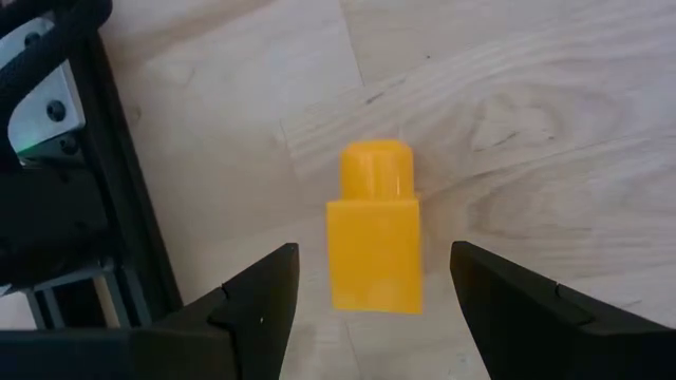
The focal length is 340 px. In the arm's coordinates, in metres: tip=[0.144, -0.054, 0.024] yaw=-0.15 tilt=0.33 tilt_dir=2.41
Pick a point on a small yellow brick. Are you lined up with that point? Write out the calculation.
Small yellow brick: at (374, 242)
Where the gripper would land: (378, 242)
Gap right in the image ~ -0.002 m
Gap up in the image ~ 0.000 m
Image right, in the arm's axes = (cos(yaw), sin(yaw)) = (cos(-0.15), sin(-0.15)) = (0.989, -0.149)
Image up, in the arm's axes = (-sin(yaw), cos(yaw)) = (0.149, 0.989)
Move = gap right * image right + gap up * image up = -0.002 * (0.989, -0.149) + 0.000 * (0.149, 0.989) = (-0.002, 0.000) m
New position = tip + move = (0.144, -0.054) + (-0.002, 0.000) = (0.142, -0.054) m
Distance to move = sqrt((-0.002)**2 + 0.000**2) = 0.002 m
Lined up (within 0.02 m)? 0.002 < 0.02, so yes
